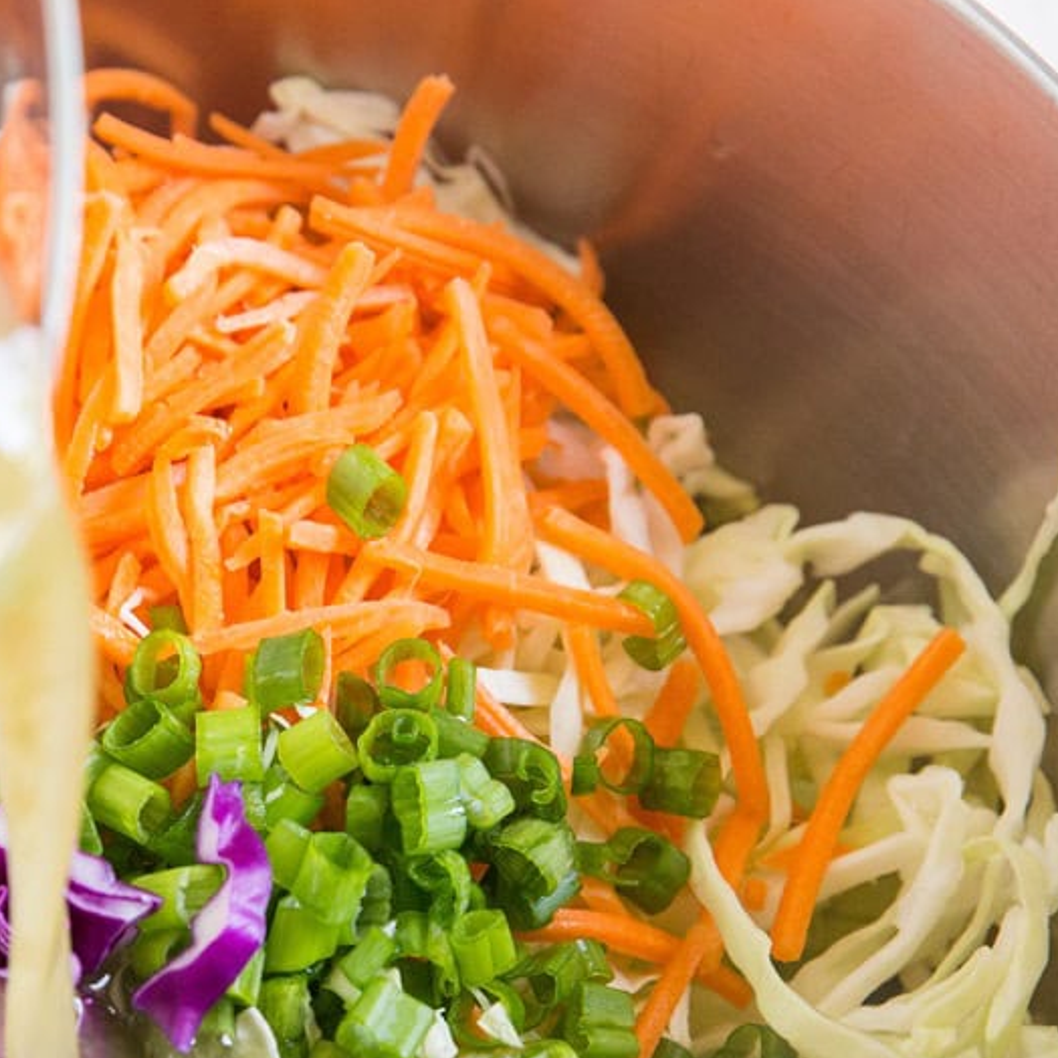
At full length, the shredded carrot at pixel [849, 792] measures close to 4.8 centimetres.
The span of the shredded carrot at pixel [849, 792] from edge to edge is 0.5 centimetres.
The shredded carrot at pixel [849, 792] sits 40.9 centimetres from the camera.
